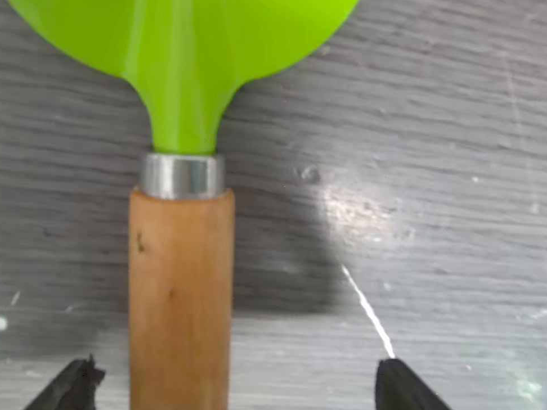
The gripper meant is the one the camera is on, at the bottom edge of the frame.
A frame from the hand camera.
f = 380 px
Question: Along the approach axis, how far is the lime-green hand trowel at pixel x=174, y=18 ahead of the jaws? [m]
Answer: 0.007 meters in the pointing direction.

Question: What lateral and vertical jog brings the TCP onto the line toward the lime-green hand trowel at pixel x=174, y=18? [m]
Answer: Go 0.009 meters to the left and 0.081 meters up.

